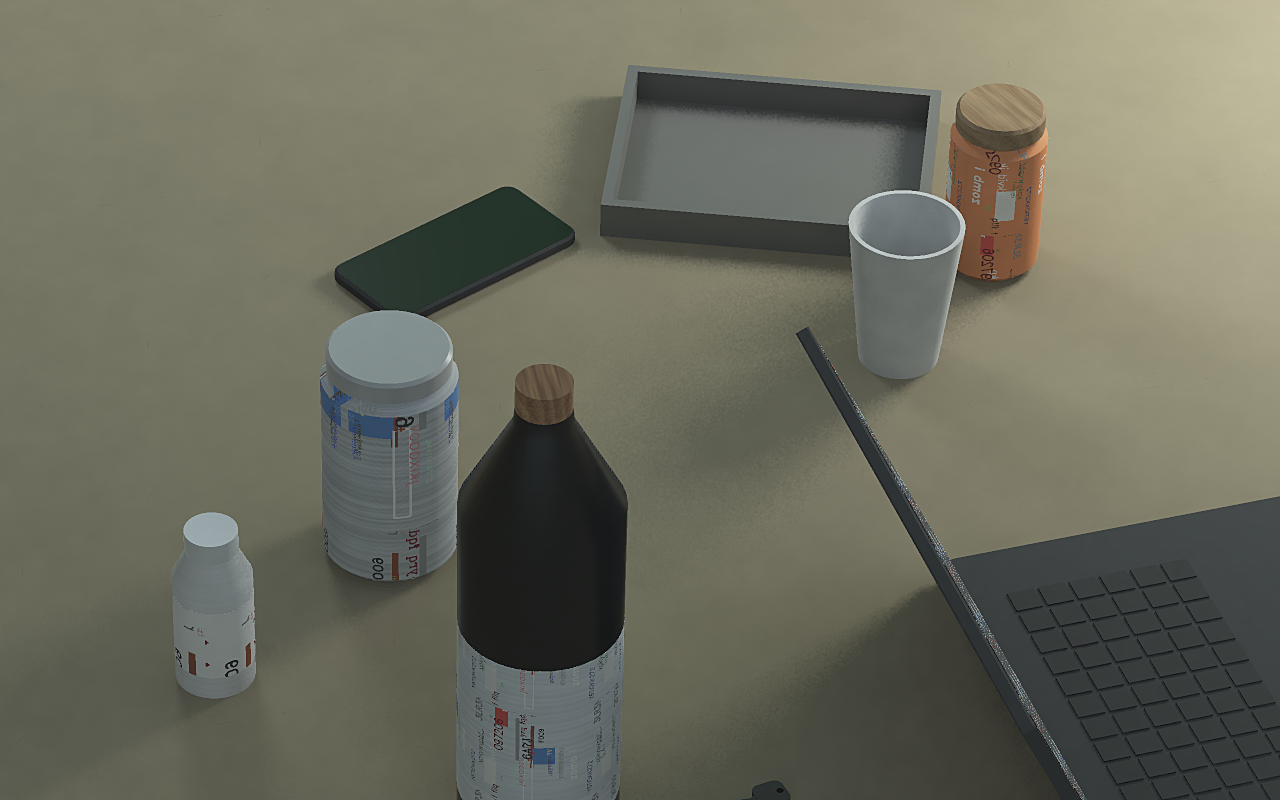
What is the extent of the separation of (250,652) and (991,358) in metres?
0.53

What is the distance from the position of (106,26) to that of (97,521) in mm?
516

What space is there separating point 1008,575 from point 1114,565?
0.206ft

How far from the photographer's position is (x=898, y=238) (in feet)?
10.18

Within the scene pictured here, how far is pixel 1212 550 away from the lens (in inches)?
116.61

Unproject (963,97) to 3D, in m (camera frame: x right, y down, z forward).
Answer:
(0.199, -0.186, 3.137)

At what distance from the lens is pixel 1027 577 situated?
293.9 cm

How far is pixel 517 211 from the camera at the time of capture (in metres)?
3.21

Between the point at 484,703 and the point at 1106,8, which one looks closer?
the point at 484,703

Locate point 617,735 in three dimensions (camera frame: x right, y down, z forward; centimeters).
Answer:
(-1.2, 17.8, 271.4)

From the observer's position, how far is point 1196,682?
9.416 ft

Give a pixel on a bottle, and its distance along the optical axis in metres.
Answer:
(213,610), 2.818 metres

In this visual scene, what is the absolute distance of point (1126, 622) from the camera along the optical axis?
2909 mm

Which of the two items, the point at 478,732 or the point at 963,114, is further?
the point at 963,114

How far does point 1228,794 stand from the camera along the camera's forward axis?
2797 millimetres

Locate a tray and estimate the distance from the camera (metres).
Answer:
(760,157), 3.276 metres

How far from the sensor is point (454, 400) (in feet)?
9.47

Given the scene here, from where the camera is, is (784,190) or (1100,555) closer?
(1100,555)

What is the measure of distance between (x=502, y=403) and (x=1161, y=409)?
1.305ft
